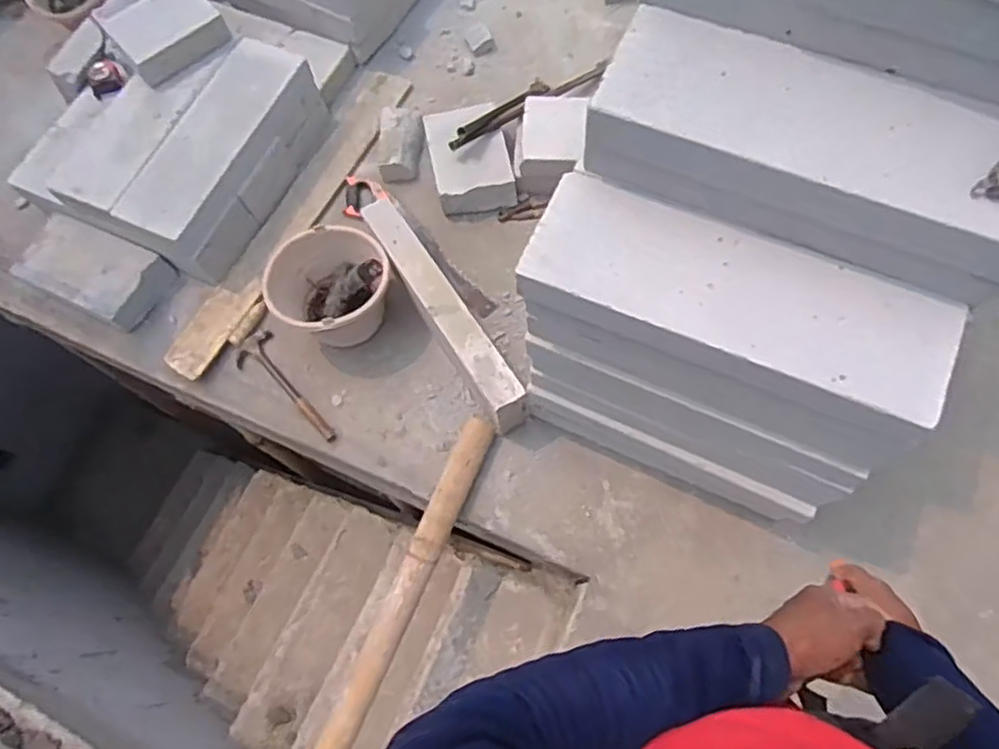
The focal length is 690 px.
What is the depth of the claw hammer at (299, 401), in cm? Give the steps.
Edges: (258, 330), (331, 442)
Actual size across the view ≈ 31.7 cm
Apparent size = sqrt((331 - 258)^2 + (442 - 330)^2) = 134 px
Distance = focal length * actual size / apparent size = 690 * 31.7 / 134 = 163.2 cm
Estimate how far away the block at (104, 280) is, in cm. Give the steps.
Edges: (33, 240), (162, 301)
Actual size across the view ≈ 35.1 cm
Apparent size = sqrt((162 - 33)^2 + (301 - 240)^2) = 143 px
Distance = focal length * actual size / apparent size = 690 * 35.1 / 143 = 169.4 cm
